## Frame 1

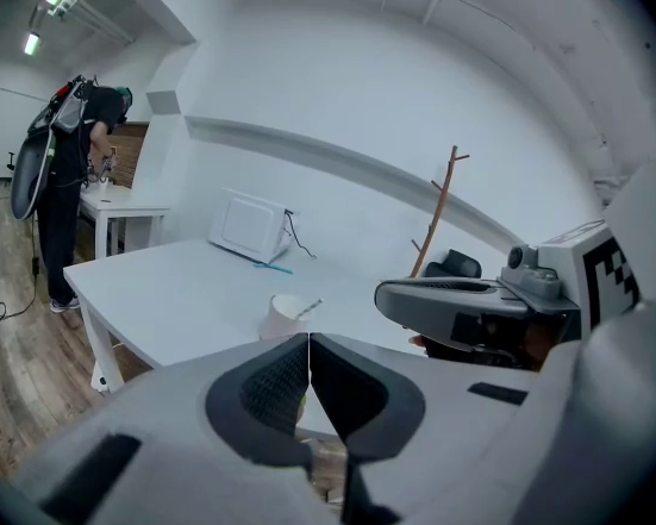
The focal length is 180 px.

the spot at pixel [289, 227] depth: 78 cm.
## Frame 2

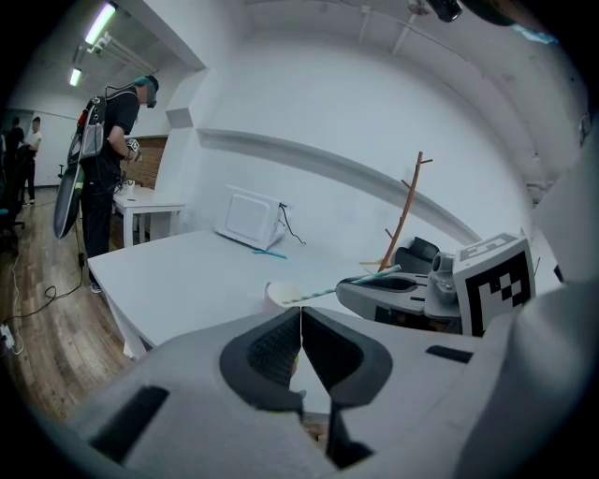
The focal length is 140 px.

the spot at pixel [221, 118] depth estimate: 95 cm.
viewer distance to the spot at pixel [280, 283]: 30 cm.
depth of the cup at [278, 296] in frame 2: 27 cm.
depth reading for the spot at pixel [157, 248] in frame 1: 45 cm.
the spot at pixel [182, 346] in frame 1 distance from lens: 23 cm.
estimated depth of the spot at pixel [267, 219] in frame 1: 64 cm.
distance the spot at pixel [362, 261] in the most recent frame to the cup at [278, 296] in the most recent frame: 108 cm.
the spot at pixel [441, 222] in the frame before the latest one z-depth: 122 cm.
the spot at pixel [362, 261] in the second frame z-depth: 117 cm.
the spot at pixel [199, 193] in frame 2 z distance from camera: 123 cm.
